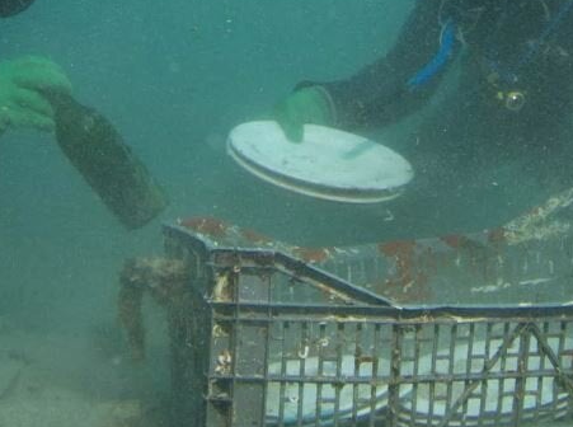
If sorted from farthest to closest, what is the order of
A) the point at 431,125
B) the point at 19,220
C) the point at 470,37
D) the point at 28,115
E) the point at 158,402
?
the point at 19,220 > the point at 431,125 > the point at 470,37 > the point at 158,402 > the point at 28,115

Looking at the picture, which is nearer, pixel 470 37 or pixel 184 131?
pixel 470 37

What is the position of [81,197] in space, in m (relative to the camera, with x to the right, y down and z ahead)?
(-2.97, -0.23, 10.90)

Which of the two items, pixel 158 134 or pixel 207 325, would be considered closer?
pixel 207 325

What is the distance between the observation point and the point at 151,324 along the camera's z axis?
599 centimetres

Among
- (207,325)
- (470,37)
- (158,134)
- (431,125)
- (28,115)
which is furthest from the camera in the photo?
(158,134)

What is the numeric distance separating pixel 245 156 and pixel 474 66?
7.12 feet

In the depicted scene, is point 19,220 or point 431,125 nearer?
point 431,125

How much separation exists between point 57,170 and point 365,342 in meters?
10.1

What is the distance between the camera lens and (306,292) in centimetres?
374

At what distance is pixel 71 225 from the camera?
965 centimetres

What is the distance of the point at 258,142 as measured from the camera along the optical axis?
4.44 m

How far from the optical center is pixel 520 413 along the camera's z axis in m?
2.80

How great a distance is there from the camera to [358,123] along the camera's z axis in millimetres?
5560

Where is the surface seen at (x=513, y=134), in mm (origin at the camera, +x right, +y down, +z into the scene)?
(1669, -593, 5665)

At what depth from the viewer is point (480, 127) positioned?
5899 mm

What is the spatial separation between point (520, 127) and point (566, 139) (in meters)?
0.32

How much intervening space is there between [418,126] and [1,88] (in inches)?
157

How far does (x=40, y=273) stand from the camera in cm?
788

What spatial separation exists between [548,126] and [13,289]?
5.00 meters

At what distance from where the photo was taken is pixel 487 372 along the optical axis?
2.70 meters

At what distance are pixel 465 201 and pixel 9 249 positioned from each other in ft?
16.9

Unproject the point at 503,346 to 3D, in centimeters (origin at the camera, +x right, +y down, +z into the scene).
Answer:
(73, 44, 266)
